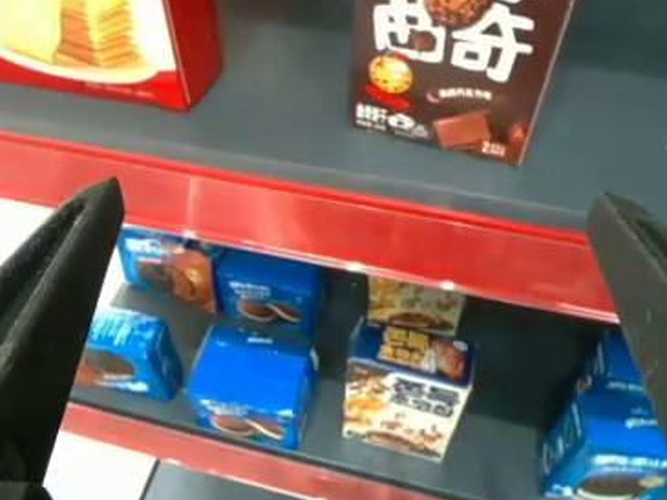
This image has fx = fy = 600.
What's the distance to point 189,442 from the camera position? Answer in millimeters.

595 millimeters.

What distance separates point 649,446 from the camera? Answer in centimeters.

48 centimeters.

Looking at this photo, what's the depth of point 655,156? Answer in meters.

0.30 meters.

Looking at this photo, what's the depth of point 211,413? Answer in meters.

0.56 meters.

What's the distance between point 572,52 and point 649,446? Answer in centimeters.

32 centimeters.

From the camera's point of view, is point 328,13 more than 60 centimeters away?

No.

